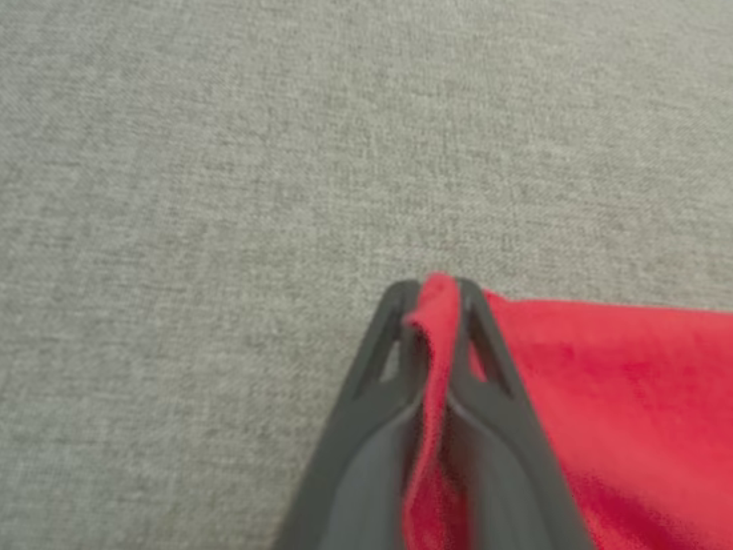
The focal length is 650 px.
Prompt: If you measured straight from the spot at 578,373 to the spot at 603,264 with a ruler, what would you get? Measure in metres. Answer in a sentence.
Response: The segment joining the spot at 578,373 and the spot at 603,264 has a length of 0.029m.

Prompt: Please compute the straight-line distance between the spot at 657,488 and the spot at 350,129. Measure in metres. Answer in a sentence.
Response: The distance of the spot at 657,488 from the spot at 350,129 is about 0.093m.

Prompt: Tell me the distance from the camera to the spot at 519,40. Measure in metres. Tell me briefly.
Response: The camera depth at the spot at 519,40 is 0.177m.

